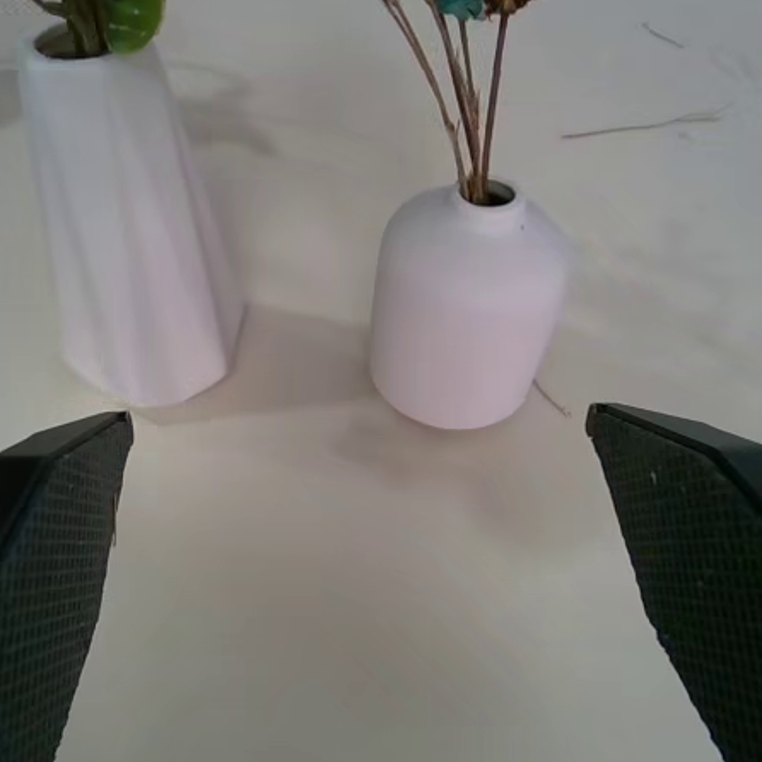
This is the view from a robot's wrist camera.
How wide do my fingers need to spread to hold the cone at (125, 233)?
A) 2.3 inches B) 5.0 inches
A
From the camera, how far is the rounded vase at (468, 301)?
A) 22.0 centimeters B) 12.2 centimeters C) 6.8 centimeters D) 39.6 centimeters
A
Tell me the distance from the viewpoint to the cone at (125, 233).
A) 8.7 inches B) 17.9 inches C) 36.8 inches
A
